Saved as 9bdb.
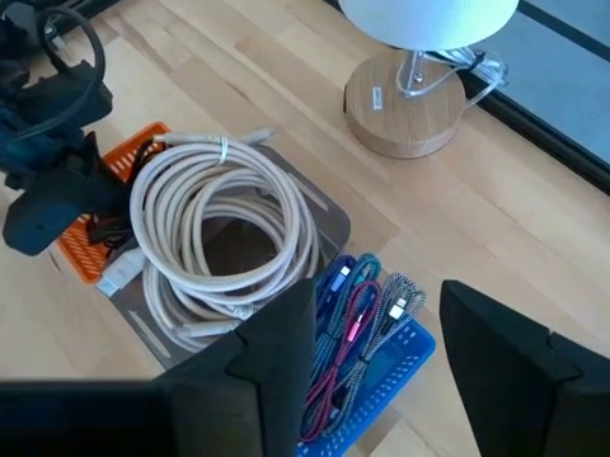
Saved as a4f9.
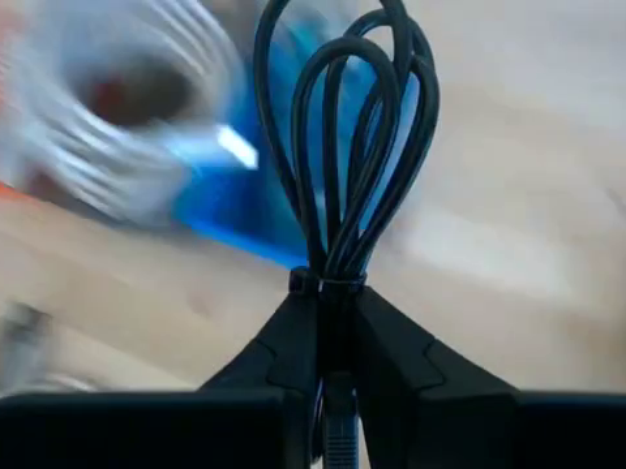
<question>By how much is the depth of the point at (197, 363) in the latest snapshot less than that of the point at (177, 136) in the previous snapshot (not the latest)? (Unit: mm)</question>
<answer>61</answer>
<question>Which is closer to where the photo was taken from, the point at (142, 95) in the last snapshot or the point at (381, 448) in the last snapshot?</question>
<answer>point at (381, 448) in the last snapshot</answer>
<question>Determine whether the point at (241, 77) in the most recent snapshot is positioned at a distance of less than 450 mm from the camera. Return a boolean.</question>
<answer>True</answer>
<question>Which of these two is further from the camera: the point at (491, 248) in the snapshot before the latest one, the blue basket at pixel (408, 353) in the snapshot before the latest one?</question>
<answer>point at (491, 248) in the snapshot before the latest one</answer>
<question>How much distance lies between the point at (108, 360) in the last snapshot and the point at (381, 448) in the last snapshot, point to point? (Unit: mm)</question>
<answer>290</answer>
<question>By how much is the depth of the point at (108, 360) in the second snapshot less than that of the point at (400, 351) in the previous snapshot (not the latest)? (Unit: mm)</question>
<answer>68</answer>
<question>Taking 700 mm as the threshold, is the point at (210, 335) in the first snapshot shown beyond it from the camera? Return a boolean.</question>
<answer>False</answer>
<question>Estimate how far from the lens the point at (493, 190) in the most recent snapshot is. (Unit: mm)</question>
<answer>308</answer>
